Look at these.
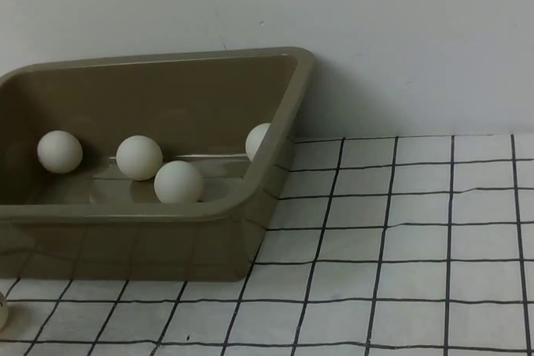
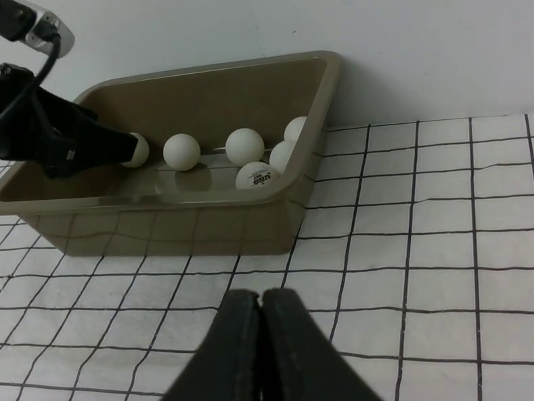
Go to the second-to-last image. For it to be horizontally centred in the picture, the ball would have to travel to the right.
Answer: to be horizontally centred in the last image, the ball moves right.
